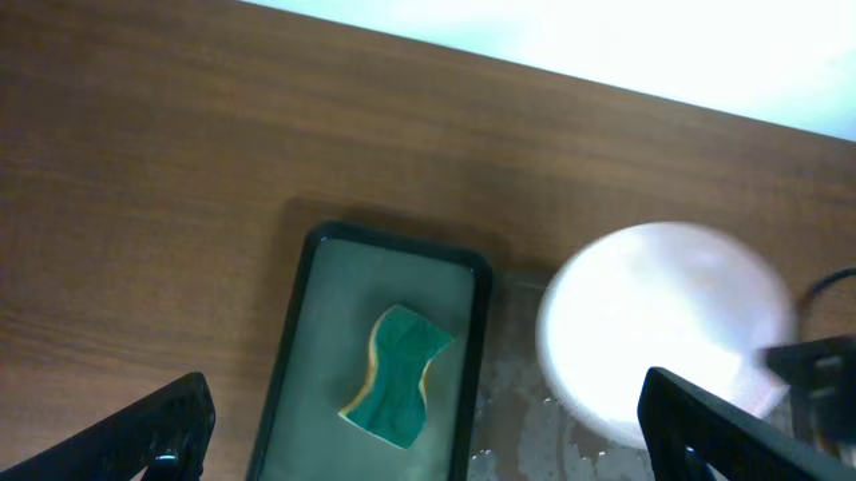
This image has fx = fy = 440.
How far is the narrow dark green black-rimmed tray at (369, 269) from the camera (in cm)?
42.2
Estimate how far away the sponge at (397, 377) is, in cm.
39.5
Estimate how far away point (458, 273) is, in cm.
46.7
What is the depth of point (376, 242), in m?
0.45
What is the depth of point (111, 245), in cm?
41.1
